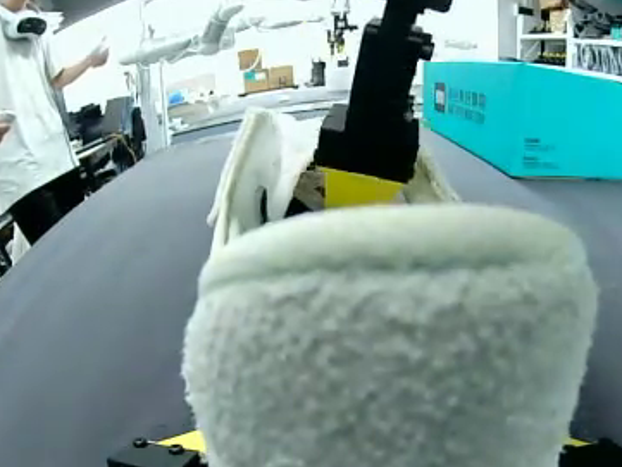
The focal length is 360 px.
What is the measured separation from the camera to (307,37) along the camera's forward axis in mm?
3662

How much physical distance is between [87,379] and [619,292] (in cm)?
33.8

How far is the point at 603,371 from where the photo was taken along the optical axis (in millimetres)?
121

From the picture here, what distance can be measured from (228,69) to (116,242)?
13.421ft

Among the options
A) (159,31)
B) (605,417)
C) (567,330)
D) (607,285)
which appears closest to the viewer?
(567,330)

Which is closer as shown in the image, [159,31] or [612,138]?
[612,138]

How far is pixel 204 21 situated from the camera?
149.4 cm

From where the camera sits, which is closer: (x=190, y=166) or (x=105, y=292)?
(x=105, y=292)

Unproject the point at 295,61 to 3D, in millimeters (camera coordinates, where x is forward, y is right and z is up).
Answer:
(3857, -247, 1991)

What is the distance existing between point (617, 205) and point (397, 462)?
41.0 cm

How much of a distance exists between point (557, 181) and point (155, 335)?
1.435 feet

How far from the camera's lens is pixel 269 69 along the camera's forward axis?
391.5 centimetres

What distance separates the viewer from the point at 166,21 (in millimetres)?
1575

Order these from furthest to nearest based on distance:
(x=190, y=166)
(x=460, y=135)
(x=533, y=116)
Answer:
(x=190, y=166)
(x=460, y=135)
(x=533, y=116)

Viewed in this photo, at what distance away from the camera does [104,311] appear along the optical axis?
0.236m

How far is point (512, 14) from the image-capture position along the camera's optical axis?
11.741 ft

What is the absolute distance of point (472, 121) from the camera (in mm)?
464

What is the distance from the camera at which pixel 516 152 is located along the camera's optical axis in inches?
14.26

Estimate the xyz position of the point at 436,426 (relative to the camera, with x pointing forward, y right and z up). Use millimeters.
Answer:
(42, 17, -26)

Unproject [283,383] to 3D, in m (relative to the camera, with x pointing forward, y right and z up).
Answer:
(0.048, -0.004, -0.021)

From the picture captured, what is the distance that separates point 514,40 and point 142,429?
203.38 inches

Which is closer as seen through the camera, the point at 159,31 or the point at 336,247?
the point at 336,247

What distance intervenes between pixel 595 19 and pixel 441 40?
5.727 feet
